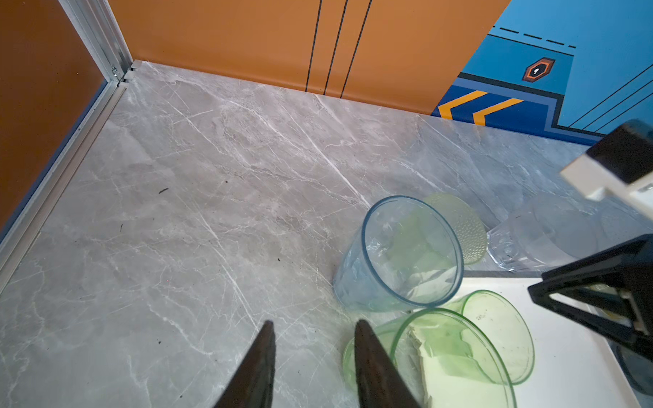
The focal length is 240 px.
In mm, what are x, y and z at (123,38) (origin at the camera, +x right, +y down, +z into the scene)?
(-348, -265, 393)

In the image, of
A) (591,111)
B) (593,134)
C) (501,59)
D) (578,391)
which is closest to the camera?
(578,391)

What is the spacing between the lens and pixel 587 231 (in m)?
0.325

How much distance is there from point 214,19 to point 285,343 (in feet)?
1.484

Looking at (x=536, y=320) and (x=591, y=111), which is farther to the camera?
(x=591, y=111)

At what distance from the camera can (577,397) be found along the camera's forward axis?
1.020 ft

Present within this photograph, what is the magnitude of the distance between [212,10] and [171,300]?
395mm

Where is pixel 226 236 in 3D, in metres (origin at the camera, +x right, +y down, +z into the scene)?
(-0.126, 0.038, 0.301)

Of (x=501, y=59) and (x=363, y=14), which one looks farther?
(x=501, y=59)

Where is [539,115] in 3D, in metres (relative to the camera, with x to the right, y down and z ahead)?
(0.464, -0.180, 0.544)

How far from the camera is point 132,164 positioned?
0.314m

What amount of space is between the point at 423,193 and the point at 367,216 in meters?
0.247

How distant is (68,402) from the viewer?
0.677 feet

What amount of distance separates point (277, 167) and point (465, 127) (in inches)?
15.85

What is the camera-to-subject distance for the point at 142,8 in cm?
35.7

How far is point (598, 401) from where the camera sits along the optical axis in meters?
0.314

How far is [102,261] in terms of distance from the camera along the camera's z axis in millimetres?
258

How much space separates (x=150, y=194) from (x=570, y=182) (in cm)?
42.5

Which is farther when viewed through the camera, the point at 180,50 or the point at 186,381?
the point at 180,50

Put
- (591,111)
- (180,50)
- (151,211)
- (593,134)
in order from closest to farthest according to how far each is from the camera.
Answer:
(151,211) → (180,50) → (591,111) → (593,134)

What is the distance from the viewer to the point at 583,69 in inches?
18.02

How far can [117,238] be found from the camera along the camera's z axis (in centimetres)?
27.1

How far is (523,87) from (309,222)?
49.6cm
